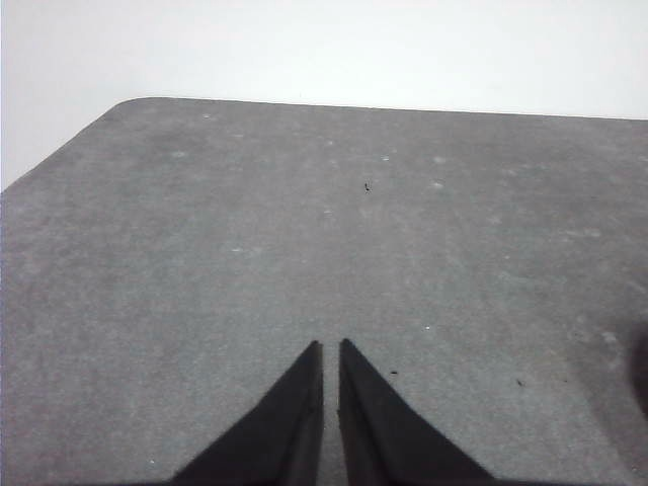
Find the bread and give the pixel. No bread in view, so I can't say.
